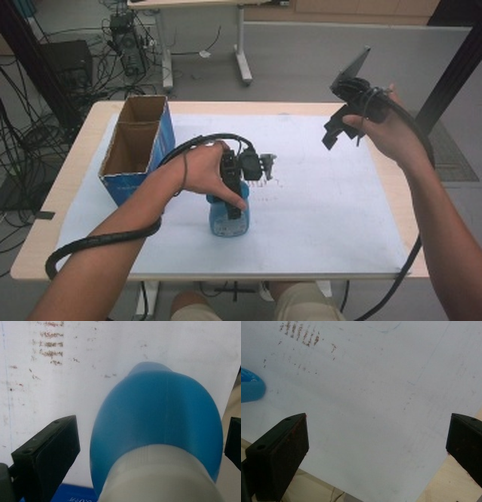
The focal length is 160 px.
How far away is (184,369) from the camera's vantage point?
204 millimetres

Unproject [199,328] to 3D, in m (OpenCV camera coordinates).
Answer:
(0.096, -0.100, 0.189)

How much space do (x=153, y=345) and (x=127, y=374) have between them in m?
0.05

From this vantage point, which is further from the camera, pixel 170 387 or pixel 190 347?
pixel 190 347

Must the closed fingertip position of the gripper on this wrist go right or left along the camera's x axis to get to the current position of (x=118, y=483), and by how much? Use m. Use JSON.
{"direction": "left", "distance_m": 0.020}

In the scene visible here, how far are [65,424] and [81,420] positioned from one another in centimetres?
15.5

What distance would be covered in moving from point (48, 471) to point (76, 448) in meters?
0.03

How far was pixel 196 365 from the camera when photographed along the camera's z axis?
0.20 metres

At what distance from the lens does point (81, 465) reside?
26.2 cm

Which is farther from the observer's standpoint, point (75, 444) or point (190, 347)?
point (190, 347)

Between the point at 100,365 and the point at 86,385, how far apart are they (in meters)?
0.03

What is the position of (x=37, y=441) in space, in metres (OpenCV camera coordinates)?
(-0.034, 0.012, 0.071)

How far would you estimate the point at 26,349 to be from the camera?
0.731 ft

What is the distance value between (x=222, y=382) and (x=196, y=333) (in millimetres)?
70

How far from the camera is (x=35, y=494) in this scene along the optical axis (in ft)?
0.21

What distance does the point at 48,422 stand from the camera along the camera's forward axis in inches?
9.73

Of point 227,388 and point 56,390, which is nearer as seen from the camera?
point 227,388

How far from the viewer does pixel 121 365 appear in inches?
8.35

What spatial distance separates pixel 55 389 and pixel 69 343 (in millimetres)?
64

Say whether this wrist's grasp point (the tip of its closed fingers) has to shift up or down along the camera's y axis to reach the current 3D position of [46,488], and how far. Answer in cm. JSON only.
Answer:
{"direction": "down", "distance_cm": 2.4}

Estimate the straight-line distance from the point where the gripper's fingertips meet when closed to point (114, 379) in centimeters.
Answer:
12.0

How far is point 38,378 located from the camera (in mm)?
231

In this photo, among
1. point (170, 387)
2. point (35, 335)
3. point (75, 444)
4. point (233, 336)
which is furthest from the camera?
point (35, 335)

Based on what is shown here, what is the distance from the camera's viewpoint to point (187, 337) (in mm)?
194

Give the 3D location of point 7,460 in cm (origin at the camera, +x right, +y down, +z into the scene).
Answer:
(-17.9, 7.8, 27.6)

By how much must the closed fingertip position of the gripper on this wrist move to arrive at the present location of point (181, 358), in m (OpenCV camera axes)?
(0.058, -0.074, 0.089)

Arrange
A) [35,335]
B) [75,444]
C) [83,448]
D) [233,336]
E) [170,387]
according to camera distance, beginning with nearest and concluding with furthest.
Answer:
[170,387] → [75,444] → [233,336] → [35,335] → [83,448]
